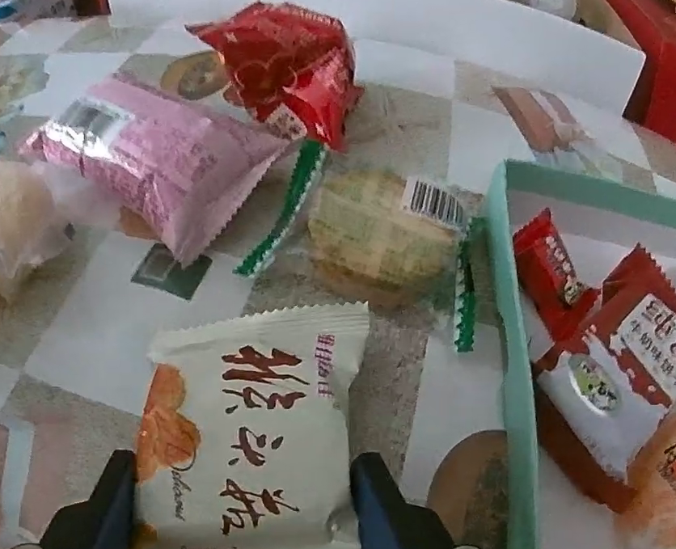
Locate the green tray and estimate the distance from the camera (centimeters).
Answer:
(514, 327), 13.8 centimeters

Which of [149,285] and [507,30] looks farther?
[507,30]

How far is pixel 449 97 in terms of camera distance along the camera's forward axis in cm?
25.2

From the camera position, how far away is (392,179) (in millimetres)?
176

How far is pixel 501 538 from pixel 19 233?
0.176m

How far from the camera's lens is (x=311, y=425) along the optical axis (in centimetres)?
11.2

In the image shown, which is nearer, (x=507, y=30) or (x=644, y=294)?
(x=644, y=294)

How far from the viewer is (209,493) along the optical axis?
0.098 metres

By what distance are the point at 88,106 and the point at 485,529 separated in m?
0.201

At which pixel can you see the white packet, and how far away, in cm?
[255,449], 10.6 cm

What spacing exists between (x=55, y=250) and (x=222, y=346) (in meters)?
0.082

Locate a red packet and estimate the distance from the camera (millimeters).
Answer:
[289, 59], 187 millimeters

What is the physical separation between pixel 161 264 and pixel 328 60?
107mm

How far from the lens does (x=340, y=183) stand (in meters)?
0.168

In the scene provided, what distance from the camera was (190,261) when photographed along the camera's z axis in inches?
6.35

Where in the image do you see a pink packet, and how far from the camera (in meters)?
(150, 158), 0.153 meters

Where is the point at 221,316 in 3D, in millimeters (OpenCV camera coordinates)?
(-37, 13, 156)

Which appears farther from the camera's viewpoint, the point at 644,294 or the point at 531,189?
the point at 531,189

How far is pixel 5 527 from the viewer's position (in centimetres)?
10.4

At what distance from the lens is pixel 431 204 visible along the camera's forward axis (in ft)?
0.562

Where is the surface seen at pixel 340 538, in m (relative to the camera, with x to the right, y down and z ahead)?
(0.003, 0.058, 0.101)
